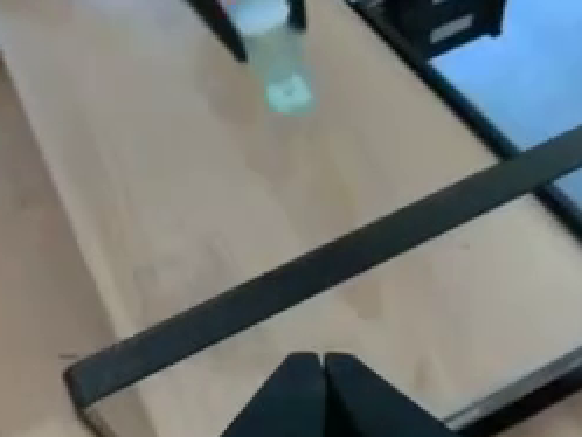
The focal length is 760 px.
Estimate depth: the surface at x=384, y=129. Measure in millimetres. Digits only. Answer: 390
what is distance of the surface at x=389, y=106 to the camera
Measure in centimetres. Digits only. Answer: 40.0
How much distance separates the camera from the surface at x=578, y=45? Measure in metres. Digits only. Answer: 1.726
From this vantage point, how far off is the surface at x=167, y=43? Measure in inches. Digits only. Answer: 17.9
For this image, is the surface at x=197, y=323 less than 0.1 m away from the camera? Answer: no
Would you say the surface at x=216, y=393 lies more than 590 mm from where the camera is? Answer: no
